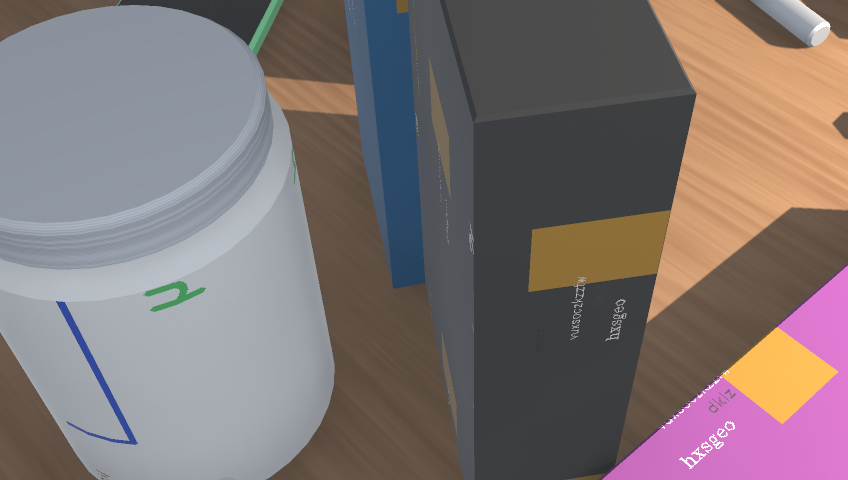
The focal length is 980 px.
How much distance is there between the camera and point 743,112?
403mm

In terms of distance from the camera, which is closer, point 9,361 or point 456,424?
point 456,424

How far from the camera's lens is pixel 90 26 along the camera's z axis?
25.0cm

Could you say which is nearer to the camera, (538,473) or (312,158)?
(538,473)

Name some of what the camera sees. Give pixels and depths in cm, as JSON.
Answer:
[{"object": "jar", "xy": [158, 247], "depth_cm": 21.5}]

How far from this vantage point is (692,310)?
0.338 metres

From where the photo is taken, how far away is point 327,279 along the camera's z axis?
354mm

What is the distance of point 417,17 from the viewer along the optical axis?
239 millimetres

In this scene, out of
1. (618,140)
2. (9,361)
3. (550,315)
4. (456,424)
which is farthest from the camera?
(9,361)

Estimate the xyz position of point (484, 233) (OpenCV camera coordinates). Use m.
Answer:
(0.011, -0.001, 0.187)

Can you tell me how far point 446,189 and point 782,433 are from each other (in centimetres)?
11.9

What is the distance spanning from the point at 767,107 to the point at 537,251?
0.815ft

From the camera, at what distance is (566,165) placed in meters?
0.176

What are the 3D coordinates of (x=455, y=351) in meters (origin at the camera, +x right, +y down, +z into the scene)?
(0.008, 0.030, 0.264)

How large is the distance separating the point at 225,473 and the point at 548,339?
0.382 feet

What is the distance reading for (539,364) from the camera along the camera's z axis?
224mm

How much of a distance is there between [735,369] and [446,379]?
0.288 feet

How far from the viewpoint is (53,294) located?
217mm
